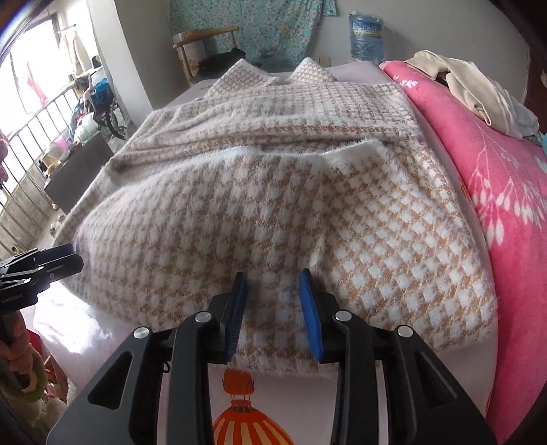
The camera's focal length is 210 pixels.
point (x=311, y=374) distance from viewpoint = 9.2 cm
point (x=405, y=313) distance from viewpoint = 9.4 cm
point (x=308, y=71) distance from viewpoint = 31.6 cm
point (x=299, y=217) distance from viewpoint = 14.0 cm
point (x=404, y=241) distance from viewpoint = 12.2 cm
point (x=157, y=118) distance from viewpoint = 33.2 cm
